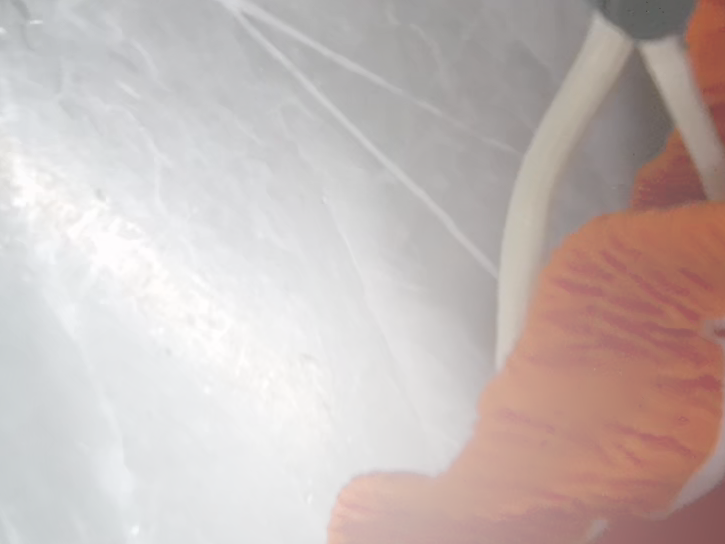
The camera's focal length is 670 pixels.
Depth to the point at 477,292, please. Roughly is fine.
I'd estimate 140 mm.
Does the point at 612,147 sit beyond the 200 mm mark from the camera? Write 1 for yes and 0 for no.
0
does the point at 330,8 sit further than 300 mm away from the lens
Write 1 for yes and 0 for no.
0
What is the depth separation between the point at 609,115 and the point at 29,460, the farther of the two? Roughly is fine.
Depth difference is 31 mm.
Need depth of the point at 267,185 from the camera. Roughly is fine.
Depth: 130 mm.
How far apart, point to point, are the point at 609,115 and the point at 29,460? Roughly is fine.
Around 143 mm.
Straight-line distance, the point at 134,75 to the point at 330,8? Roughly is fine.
The distance is about 38 mm.
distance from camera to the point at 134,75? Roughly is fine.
Close to 120 mm.
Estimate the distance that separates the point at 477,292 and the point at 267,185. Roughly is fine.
I get 48 mm.
